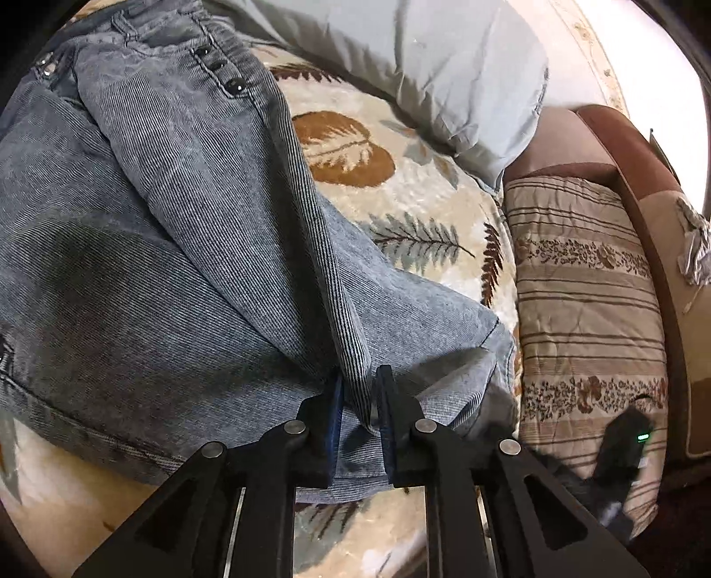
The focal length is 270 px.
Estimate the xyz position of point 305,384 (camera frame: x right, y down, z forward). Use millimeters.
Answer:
(-27, 39, 127)

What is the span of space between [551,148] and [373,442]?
29.08 inches

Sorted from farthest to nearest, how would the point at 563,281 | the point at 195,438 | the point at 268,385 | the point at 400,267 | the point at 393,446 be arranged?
the point at 563,281 → the point at 400,267 → the point at 268,385 → the point at 195,438 → the point at 393,446

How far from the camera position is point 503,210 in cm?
42.2

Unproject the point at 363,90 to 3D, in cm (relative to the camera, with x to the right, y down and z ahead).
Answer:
(0.4, -24.1, 24.1)

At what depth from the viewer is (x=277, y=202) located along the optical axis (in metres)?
0.127

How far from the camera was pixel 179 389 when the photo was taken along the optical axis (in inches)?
3.74

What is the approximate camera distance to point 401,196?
25.2 centimetres

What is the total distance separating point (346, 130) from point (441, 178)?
15.0 cm

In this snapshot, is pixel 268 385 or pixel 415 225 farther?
pixel 415 225

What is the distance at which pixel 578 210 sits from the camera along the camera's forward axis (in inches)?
15.66

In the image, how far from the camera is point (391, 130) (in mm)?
282

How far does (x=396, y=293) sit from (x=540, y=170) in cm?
59.1

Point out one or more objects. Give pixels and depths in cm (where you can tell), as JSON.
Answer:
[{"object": "brown headboard", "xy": [622, 146]}, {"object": "pale blue pillow", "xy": [426, 71]}, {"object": "striped beige quilt", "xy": [582, 284], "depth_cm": 34.9}, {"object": "cream leaf-patterned blanket", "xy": [400, 209], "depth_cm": 24.6}]

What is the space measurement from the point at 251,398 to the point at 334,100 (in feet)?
0.925

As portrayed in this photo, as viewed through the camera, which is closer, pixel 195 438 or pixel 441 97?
pixel 195 438

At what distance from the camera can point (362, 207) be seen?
214 millimetres

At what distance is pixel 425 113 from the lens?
251 mm
